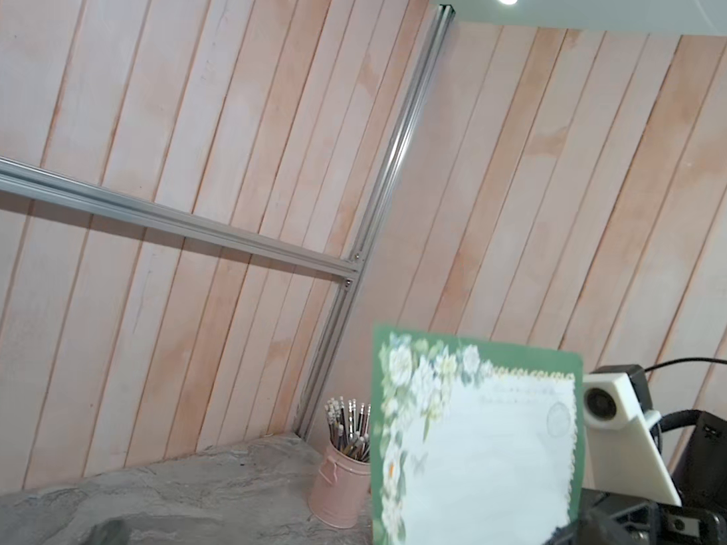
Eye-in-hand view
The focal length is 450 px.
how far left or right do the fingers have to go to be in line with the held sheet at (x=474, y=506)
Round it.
5 cm to the right
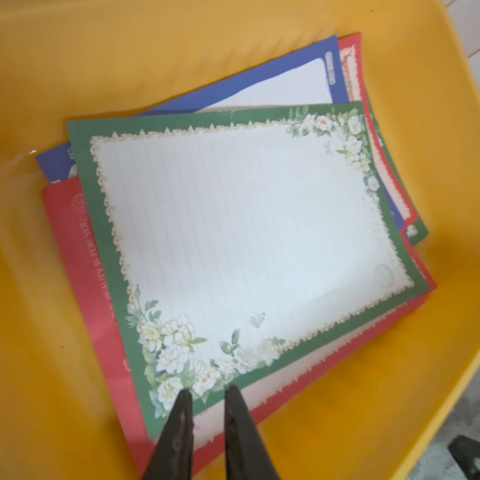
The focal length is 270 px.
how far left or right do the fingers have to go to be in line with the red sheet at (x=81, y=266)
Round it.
7 cm to the left
